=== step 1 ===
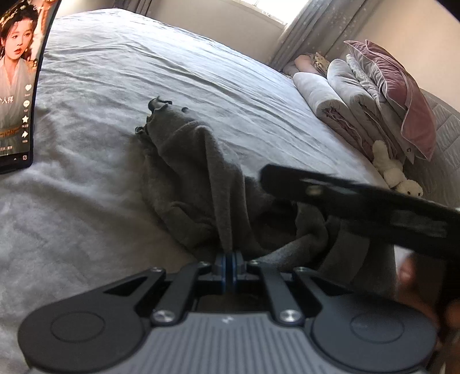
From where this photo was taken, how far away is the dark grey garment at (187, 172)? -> 162 mm
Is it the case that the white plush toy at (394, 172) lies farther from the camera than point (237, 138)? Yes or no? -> Yes
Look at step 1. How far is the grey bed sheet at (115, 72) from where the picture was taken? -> 289 mm
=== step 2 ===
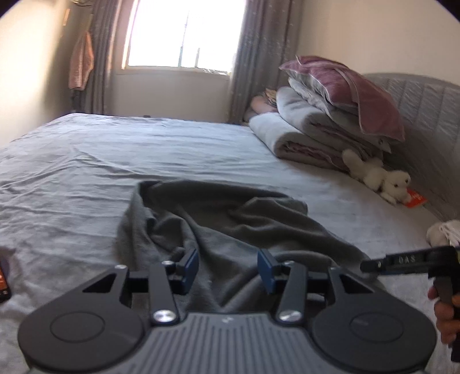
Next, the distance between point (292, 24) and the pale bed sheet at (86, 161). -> 2714 mm
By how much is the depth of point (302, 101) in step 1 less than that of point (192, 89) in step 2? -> 1316 mm
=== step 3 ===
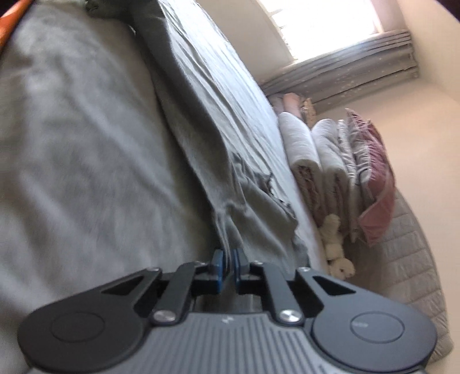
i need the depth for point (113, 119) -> 118 mm
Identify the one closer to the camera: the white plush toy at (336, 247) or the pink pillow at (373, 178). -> The pink pillow
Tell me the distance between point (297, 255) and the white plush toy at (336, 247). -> 559 mm
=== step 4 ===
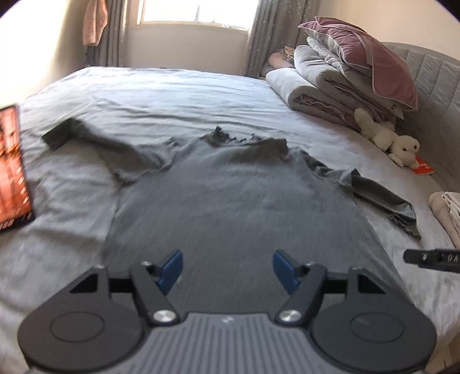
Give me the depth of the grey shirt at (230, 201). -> 286 mm
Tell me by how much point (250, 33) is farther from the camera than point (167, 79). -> 819 mm
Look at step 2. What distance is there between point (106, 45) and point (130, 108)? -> 884 mm
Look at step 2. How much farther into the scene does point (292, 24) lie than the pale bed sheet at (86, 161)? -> 1341 mm
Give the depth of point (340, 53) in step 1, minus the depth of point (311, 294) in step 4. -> 1726 mm
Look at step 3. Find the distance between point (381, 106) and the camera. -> 1784 mm
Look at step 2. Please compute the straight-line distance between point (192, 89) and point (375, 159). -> 2082 mm
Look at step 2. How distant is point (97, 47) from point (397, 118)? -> 2726 mm
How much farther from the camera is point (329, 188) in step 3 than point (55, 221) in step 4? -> 653 mm
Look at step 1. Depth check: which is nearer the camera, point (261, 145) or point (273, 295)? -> Point (273, 295)
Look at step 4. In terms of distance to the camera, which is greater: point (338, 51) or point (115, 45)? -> Point (115, 45)
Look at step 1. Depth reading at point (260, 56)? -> 1976 mm
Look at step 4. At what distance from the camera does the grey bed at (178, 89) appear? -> 773 mm
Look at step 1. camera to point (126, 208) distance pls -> 153 mm
